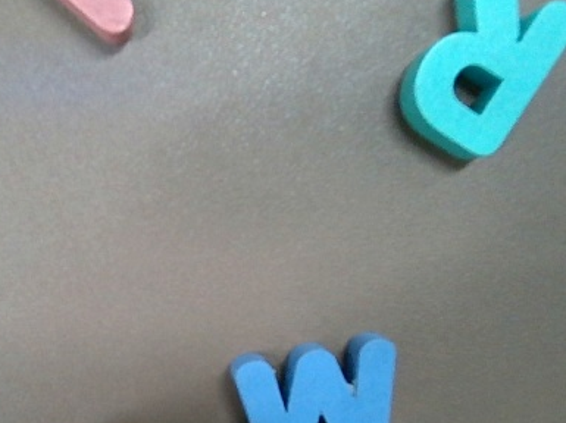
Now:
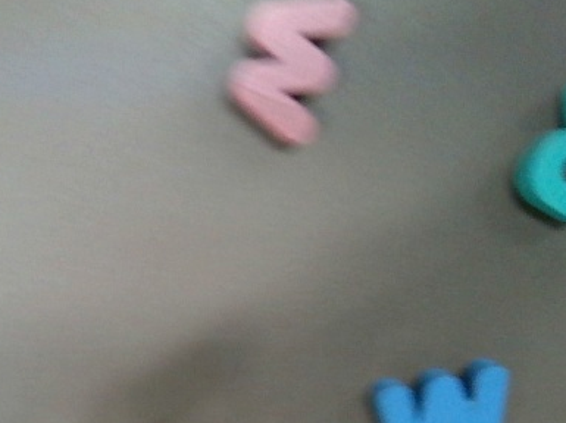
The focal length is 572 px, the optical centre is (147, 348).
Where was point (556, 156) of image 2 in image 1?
[447, 68]
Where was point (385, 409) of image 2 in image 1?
[247, 392]
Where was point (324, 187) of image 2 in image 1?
[159, 101]
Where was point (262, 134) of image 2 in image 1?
[78, 28]
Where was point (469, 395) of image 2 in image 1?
[349, 379]
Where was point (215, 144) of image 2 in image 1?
[18, 39]
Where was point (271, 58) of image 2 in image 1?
out of view
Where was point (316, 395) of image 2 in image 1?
[161, 374]
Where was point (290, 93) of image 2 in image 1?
out of view
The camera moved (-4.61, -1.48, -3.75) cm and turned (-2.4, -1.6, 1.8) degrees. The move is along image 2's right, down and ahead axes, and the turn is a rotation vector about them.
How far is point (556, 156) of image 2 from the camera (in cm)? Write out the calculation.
In image 1: (447, 68)
Lens distortion: small
With the camera's turn undone = (447, 68) rotated by (2.4, 1.6, -1.8) degrees = (465, 23)
Disparity in y = 23 - 156 = -133 px
Pixels from centre = 23 - 348 = -325 px
Depth = (focal length × move down - pixels from centre × move ahead) / disparity = (572 × (-1.48) - (-325) × (-3.75)) / (-133) = (-846.56 - 1218.75) / (-133) = -2065.31 / (-133) = 15.5 cm
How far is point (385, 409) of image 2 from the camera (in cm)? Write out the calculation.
In image 1: (247, 392)
Lens distortion: small
With the camera's turn undone = (247, 392) rotated by (2.4, 1.6, -1.8) degrees = (264, 365)
Disparity in x = 264 - 385 = -121 px
Pixels from centre = 264 - 147 = 117 px
Depth = (focal length × move right - pixels from centre × move ahead) / disparity = (572 × (-4.61) - 117 × (-3.75)) / (-121) = (-2636.92 - (-438.75)) / (-121) = -2198.17 / (-121) = 18.2 cm
